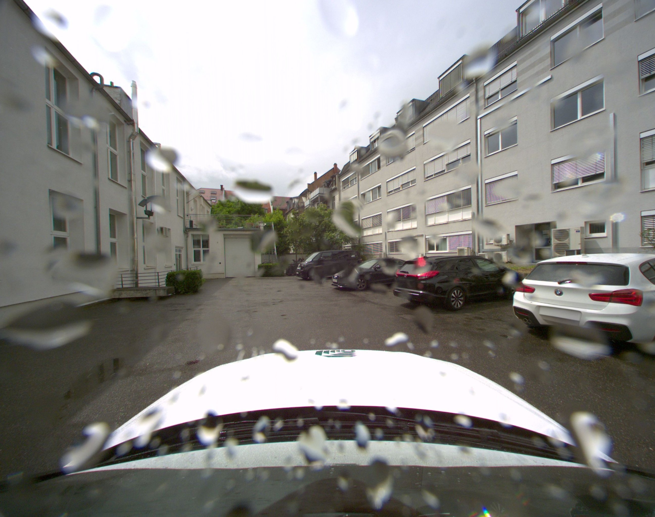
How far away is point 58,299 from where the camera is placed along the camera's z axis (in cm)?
707

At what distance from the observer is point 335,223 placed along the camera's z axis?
97.4 feet

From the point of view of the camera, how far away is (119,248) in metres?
10.7

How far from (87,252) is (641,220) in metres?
20.7

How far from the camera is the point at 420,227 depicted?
821 inches

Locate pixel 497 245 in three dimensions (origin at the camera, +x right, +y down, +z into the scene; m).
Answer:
(10.11, -0.69, 14.95)

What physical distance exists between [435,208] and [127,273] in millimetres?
19769

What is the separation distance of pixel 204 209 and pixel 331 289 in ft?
75.1

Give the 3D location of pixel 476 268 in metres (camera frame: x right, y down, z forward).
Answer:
(4.10, 0.31, 6.96)

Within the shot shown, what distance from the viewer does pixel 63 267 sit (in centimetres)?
828

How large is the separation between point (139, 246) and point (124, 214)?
179cm

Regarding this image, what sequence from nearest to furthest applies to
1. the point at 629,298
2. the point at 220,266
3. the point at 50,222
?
the point at 629,298, the point at 50,222, the point at 220,266

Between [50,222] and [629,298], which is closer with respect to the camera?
[629,298]

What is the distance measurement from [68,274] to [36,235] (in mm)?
1651

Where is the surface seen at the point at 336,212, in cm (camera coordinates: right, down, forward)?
(59, -544, 3034)

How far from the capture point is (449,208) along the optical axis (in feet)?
60.4

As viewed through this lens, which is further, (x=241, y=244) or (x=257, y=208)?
(x=257, y=208)

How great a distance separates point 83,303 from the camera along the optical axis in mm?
8015

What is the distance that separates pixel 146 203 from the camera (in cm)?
1148

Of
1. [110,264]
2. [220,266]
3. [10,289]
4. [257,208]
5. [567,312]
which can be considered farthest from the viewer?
[257,208]

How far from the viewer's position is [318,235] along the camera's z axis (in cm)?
2861

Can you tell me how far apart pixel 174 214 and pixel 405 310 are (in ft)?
56.6

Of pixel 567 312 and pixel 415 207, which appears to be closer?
pixel 567 312
